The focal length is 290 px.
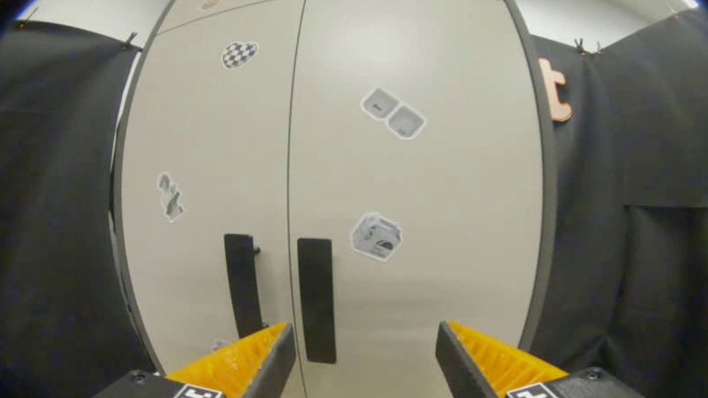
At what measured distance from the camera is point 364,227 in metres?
0.259

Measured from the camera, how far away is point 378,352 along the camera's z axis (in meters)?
0.259

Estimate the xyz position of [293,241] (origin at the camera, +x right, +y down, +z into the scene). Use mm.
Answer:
(-58, 46, 267)

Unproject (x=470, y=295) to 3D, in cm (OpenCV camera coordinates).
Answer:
(11.5, 10.6, 24.7)

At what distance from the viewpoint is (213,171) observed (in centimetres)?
27.6

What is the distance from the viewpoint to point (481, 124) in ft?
0.803

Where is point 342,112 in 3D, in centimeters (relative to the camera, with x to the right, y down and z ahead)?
(-1.1, -9.4, 26.2)

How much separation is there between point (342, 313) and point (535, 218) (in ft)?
0.718

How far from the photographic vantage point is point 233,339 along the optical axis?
279mm

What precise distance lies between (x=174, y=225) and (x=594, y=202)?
113.2cm

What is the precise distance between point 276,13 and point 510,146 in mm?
327

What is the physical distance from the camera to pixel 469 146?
0.247m

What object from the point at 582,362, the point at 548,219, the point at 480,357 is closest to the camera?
the point at 480,357

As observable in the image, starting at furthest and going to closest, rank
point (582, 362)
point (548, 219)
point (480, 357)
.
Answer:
point (582, 362)
point (548, 219)
point (480, 357)

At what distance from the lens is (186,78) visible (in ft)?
0.931

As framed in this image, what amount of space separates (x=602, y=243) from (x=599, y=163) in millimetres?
326

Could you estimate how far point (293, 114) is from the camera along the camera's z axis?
0.268 metres

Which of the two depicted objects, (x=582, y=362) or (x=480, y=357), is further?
(x=582, y=362)

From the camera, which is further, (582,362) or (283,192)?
(582,362)

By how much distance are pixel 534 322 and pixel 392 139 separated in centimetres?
26.6

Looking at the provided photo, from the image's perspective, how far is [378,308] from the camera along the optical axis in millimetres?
259

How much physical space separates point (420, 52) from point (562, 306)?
1015 mm

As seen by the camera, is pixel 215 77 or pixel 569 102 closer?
pixel 215 77
